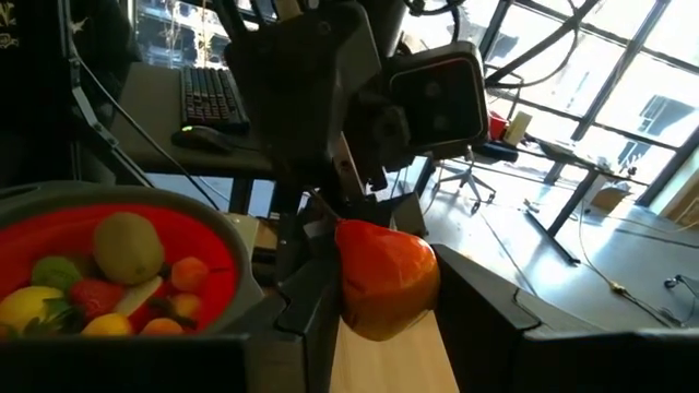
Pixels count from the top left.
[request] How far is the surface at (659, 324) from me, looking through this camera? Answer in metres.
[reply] Approximately 2.473 m.
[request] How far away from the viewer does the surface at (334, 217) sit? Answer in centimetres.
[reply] The surface at (334, 217) sits about 17.1 cm away.
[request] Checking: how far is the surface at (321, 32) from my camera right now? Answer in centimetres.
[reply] Somewhere near 13.9 cm.
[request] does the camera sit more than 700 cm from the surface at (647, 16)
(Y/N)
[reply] N
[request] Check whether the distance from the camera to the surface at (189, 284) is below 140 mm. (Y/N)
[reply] N
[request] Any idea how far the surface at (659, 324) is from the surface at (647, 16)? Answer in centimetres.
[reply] Approximately 298.4 cm.
